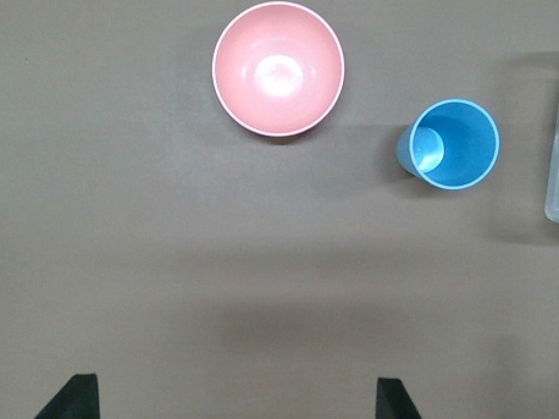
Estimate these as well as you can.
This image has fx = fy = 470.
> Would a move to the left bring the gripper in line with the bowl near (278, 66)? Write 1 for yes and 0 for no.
0
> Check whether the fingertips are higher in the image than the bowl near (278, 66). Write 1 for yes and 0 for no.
0.
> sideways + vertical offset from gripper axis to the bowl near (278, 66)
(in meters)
Right 0.021 meters, up 0.182 meters.
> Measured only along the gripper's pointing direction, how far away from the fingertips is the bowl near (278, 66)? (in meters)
0.383 meters.
